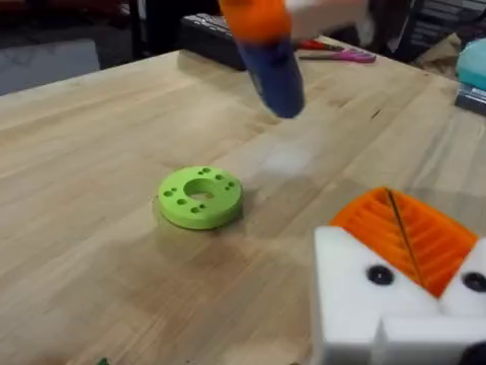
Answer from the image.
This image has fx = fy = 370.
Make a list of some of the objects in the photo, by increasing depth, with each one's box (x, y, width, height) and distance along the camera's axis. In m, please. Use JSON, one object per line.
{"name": "green plastic ring", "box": [158, 166, 84, 63], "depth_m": 0.414}
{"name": "black case", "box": [179, 14, 67, 57], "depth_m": 0.719}
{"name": "pink scissors", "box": [299, 49, 77, 15], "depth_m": 0.896}

